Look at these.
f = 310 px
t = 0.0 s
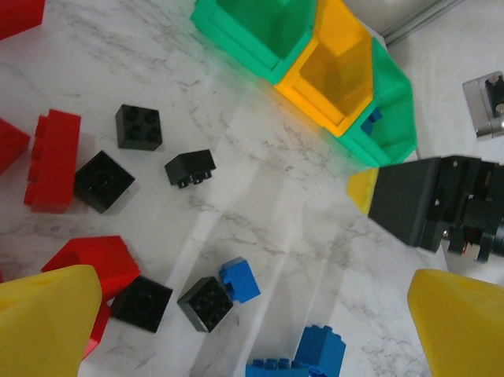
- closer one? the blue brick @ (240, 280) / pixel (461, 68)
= blue brick @ (240, 280)
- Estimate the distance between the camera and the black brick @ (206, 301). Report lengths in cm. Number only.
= 24.1
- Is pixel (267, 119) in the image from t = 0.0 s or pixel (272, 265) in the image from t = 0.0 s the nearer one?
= pixel (272, 265) in the image from t = 0.0 s
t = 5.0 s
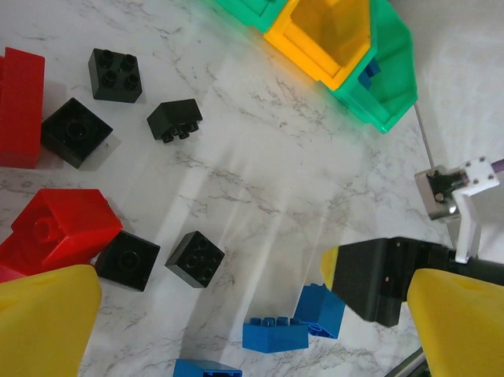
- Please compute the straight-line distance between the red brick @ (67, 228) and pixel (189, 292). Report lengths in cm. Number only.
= 11.5
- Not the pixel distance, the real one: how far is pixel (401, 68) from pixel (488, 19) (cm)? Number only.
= 27.9
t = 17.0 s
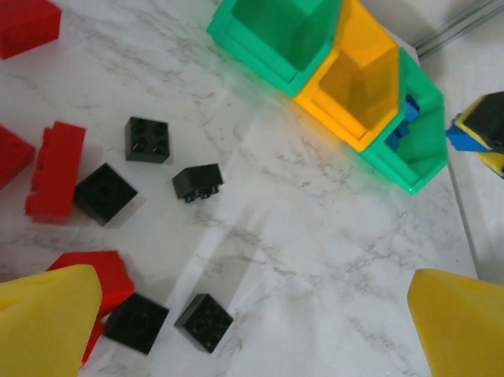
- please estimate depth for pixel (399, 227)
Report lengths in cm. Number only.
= 45.8
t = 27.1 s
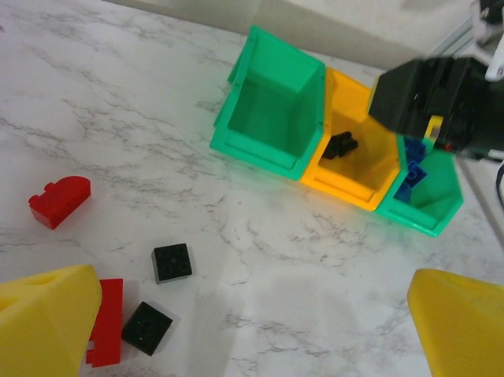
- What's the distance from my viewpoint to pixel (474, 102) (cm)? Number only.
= 22.4
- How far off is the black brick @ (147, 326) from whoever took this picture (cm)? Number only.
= 25.9
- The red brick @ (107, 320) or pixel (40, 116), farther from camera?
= pixel (40, 116)
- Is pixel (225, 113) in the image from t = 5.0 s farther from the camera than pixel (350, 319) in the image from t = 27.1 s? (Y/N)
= N
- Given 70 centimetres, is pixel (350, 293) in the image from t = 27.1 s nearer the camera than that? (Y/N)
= Y
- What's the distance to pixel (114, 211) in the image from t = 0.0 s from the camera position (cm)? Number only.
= 23.8
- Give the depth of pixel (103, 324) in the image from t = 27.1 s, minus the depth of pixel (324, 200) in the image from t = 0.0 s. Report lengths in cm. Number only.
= -17.5
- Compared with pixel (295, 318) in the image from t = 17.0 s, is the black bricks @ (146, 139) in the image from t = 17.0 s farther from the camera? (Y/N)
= N
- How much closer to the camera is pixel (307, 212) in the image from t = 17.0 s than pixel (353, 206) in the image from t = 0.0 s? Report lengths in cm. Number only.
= 9.6
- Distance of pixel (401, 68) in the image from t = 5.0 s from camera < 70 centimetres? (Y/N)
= Y
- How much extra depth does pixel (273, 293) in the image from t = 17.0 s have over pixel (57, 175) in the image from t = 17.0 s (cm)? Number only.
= 10.4
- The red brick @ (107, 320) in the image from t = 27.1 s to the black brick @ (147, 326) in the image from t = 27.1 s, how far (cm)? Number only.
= 3.5
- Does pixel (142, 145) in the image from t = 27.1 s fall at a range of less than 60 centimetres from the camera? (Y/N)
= Y
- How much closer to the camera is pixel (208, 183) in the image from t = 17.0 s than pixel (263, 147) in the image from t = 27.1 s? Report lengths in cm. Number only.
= 11.5
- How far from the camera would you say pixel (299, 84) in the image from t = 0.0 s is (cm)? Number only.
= 37.5
